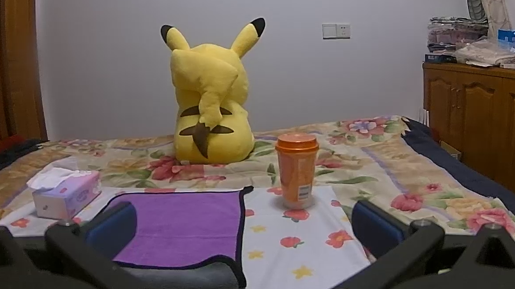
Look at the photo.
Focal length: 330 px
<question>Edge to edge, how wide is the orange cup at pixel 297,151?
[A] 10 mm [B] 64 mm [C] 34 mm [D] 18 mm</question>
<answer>B</answer>
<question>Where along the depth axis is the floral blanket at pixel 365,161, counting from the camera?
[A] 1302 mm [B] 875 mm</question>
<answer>B</answer>
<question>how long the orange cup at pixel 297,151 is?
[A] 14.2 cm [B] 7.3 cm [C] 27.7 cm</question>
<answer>A</answer>
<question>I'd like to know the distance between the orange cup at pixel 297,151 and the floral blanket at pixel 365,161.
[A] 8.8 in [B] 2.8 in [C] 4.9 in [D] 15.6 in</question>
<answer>D</answer>
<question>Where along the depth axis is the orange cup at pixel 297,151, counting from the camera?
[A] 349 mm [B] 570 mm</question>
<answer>B</answer>
